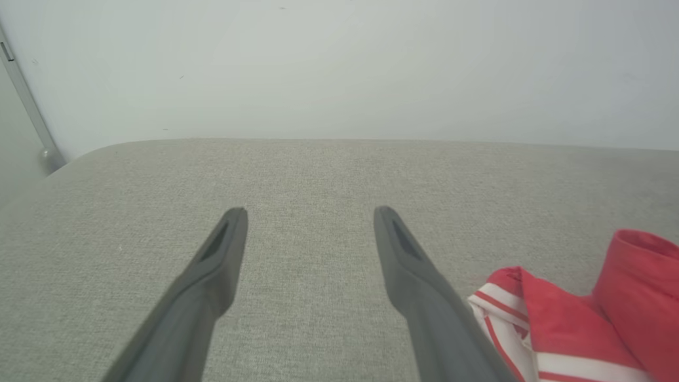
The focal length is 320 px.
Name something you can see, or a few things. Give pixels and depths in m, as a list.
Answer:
- garment (599, 335): 0.179 m

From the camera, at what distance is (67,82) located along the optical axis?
62.8 cm

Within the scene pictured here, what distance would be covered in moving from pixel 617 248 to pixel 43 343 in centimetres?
35.1

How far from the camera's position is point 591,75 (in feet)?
1.996

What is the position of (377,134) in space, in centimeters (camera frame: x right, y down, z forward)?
(8.0, -11.9, 67.9)

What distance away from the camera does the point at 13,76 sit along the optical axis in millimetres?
595

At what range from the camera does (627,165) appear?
40.8 cm

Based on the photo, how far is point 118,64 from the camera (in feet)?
1.996

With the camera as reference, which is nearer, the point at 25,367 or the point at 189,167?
the point at 25,367

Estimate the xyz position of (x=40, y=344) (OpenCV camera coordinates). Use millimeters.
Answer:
(-194, 100, 188)

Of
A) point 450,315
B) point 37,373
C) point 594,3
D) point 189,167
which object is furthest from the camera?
point 594,3

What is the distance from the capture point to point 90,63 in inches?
23.92

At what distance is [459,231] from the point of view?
0.934ft

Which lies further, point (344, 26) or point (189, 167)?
point (344, 26)

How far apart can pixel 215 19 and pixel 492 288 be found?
610 millimetres

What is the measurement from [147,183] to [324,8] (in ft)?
1.366

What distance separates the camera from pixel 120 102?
2.142 ft

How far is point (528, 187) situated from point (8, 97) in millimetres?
927
